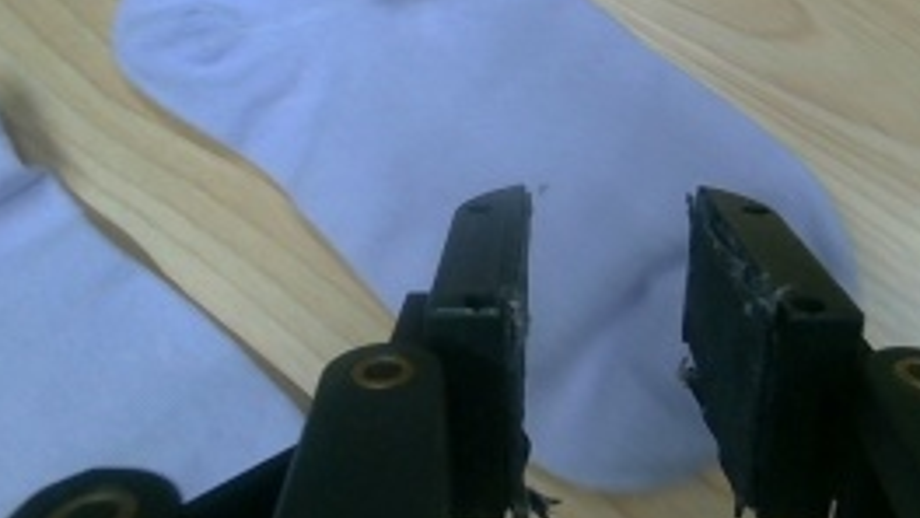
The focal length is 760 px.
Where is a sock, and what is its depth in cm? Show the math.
Pixel: (351, 26)
Opposite edges: (356, 267), (596, 12)
Apparent size = sqrt((596 - 356)^2 + (267 - 12)^2) = 350 px
Actual size ≈ 8.1 cm
Depth = focal length * actual size / apparent size = 760 * 8.1 / 350 = 17.6 cm
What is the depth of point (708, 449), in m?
0.156
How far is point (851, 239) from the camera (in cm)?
16.5
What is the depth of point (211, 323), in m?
0.165
